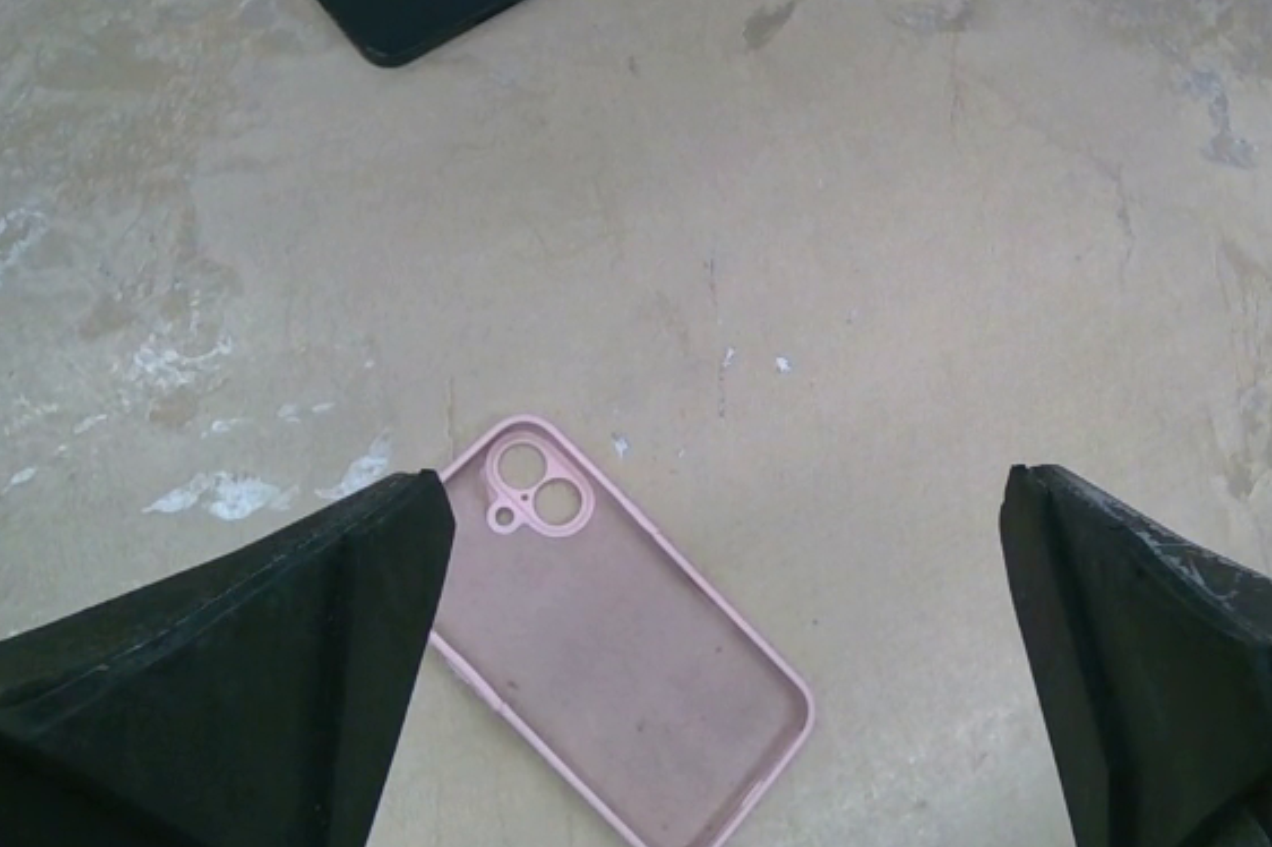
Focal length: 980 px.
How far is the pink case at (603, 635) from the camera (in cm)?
31.4
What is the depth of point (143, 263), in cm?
32.0
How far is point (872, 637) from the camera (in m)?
0.36
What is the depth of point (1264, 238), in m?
0.48
